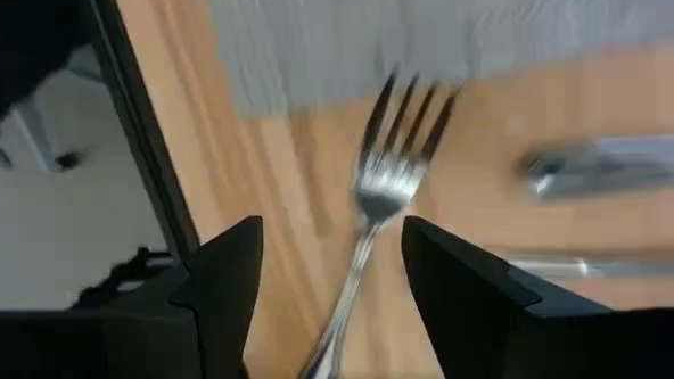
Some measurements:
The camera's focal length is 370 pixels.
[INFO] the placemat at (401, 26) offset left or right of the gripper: Right by 2.5 cm.
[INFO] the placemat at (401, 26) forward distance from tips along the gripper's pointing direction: 5.7 cm.
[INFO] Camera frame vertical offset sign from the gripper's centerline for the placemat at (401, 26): Up.
